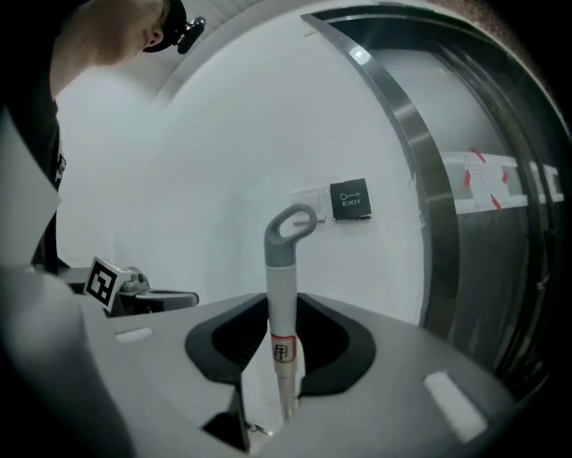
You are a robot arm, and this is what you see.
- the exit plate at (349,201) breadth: 3.5 inches.
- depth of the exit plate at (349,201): 11.5 inches.
